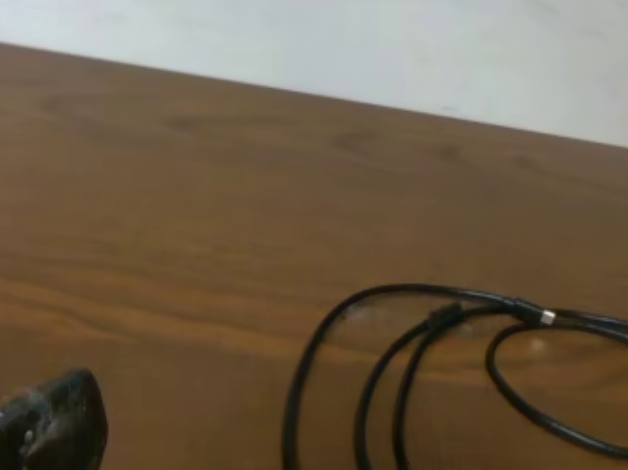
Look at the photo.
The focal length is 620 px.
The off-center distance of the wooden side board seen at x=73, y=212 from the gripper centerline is eight inches left.
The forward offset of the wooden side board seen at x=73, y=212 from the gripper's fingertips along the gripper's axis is eleven inches.
